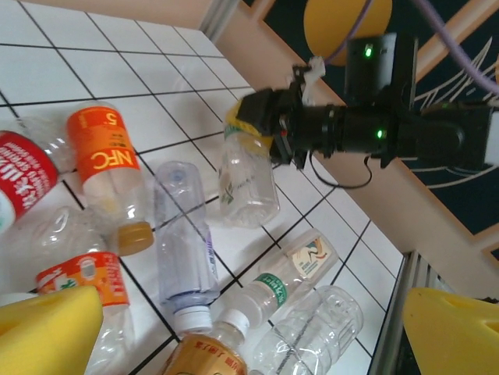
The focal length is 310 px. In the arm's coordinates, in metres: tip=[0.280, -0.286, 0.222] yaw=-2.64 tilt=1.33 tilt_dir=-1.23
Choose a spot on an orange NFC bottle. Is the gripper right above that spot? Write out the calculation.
Orange NFC bottle: pixel (105, 167)
Where the gripper would land: below the image
Offset right in the image ≈ -0.063 m
Offset up in the image ≈ 0.179 m
Image right, in the arm's axes = (cos(yaw), sin(yaw)) = (cos(-2.64), sin(-2.64)) = (-0.877, -0.481)
Image up, in the arm's axes = (-sin(yaw), cos(yaw)) = (0.481, -0.877)
Move = offset right * image right + offset up * image up = -0.063 * (-0.877, -0.481) + 0.179 * (0.481, -0.877) = (0.141, -0.127) m
New position = tip + move = (0.280, -0.286) + (0.141, -0.127) = (0.421, -0.413) m
Distance to move = sqrt(0.141^2 + (-0.127)^2) = 0.190 m
Lined up (within 0.02 m)? 0.190 >= 0.02, so no
